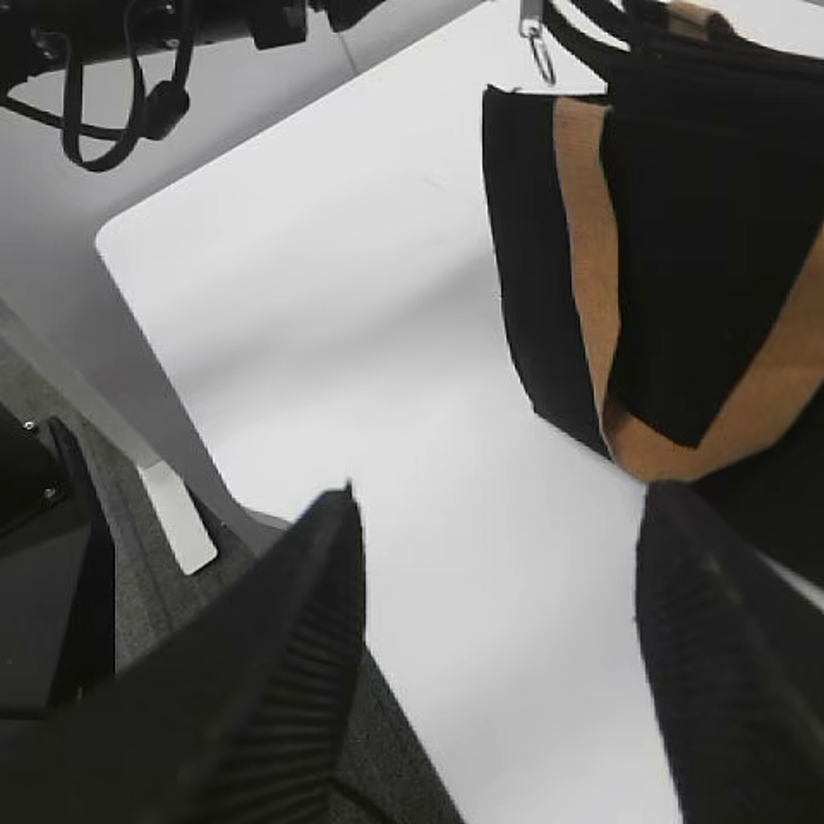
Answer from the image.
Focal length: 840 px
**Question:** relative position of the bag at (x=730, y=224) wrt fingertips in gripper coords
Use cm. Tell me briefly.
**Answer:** Head 8.3 cm to the right, 0.1 cm up and 18.9 cm forward.

